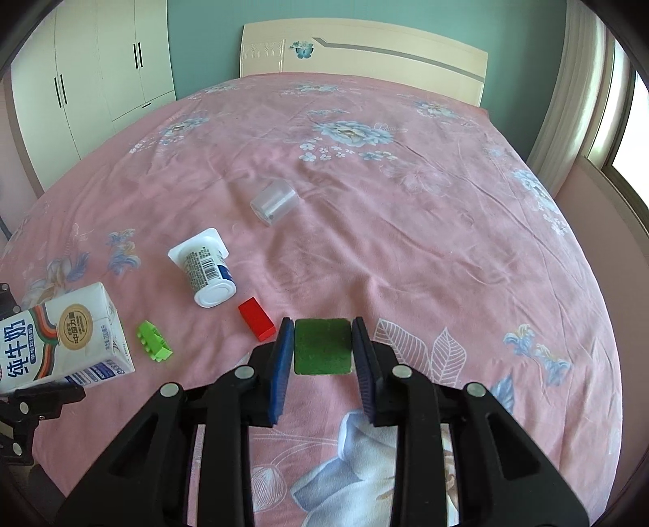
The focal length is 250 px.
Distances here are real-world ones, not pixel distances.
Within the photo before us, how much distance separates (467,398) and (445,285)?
0.812 ft

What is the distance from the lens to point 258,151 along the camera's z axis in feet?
1.633

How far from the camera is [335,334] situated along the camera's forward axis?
0.122 meters

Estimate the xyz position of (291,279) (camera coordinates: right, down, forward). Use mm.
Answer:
(-34, 16, 287)

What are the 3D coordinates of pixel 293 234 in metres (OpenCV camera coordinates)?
(-0.037, -0.041, 0.328)

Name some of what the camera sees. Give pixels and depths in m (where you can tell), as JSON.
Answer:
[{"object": "pink floral bedsheet", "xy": [405, 228], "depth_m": 0.347}, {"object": "white yogurt cup", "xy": [205, 271], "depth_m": 0.229}, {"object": "green block", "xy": [323, 346], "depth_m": 0.121}, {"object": "clear plastic cup", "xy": [273, 200]}, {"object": "white wardrobe", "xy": [94, 80]}, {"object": "red block", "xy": [255, 319], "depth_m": 0.235}]

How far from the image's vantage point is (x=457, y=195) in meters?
0.424

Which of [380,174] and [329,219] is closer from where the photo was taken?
[329,219]

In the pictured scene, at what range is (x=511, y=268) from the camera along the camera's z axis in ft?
0.999

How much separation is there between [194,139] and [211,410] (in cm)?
73.5

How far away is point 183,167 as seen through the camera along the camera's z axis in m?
0.458

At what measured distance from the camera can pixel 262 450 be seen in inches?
6.40

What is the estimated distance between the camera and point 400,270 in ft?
0.979

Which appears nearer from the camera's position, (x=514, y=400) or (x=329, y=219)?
(x=514, y=400)

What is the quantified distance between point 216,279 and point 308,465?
0.622ft

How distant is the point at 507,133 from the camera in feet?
4.145

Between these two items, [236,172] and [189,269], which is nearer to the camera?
[189,269]

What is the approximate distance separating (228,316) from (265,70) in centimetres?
193.5
